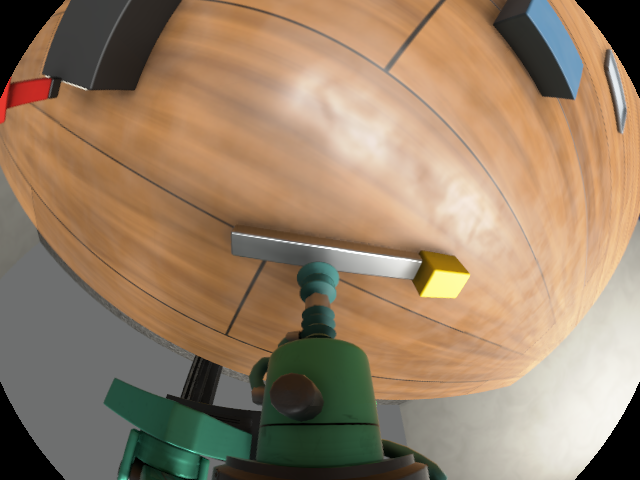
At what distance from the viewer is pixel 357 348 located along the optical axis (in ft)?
0.219

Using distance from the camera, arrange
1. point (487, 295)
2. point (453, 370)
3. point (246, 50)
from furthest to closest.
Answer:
point (453, 370) > point (487, 295) > point (246, 50)

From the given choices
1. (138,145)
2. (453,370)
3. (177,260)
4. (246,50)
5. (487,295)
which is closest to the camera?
(246,50)

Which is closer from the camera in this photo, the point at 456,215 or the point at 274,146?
the point at 274,146

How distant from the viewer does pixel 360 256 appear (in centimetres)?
14.1

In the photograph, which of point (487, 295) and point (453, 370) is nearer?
point (487, 295)

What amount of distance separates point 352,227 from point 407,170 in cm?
5.4

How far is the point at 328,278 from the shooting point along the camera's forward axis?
4.42 inches

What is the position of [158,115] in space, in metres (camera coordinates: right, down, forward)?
(-0.112, -0.086, 0.097)

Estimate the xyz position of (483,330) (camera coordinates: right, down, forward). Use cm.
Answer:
(24.6, 13.6, 22.9)

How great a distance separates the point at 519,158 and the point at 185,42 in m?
0.267

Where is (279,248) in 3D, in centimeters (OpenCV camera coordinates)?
(-2.7, 0.6, 13.7)

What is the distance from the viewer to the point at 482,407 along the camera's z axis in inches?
64.06

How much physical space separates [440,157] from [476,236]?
82 mm

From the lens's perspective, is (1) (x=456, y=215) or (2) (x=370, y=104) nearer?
(2) (x=370, y=104)

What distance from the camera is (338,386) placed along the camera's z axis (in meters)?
0.050

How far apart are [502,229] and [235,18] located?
267mm

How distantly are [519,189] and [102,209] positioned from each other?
0.395 metres

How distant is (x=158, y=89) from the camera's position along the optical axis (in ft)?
0.287

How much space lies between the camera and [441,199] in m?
0.133

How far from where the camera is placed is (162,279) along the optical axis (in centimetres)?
16.8

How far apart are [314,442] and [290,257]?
0.114 m

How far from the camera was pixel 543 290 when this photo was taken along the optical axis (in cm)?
20.2
